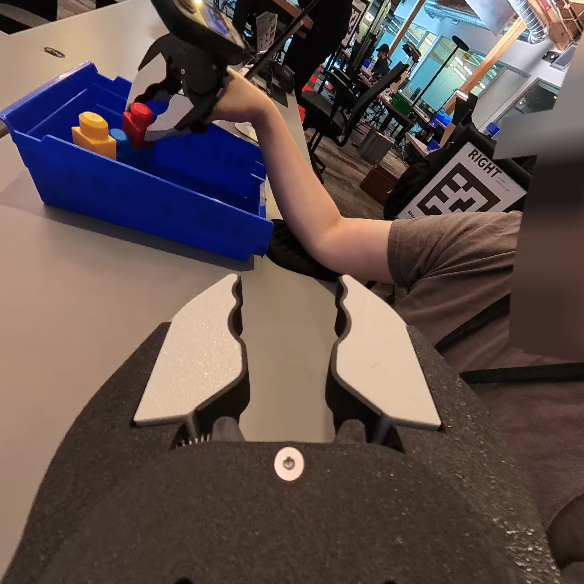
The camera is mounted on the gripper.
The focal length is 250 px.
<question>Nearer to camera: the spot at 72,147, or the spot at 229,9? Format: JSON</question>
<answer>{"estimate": "spot at 72,147"}</answer>
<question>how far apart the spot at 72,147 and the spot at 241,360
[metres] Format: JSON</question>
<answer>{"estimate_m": 0.315}</answer>
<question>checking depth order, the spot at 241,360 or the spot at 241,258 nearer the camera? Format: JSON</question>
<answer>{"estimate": "spot at 241,360"}</answer>
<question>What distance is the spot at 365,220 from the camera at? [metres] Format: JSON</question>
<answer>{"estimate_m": 0.448}</answer>
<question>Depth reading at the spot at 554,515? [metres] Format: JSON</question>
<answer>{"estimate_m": 0.211}</answer>
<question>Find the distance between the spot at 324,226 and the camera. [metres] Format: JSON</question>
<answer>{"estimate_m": 0.449}</answer>
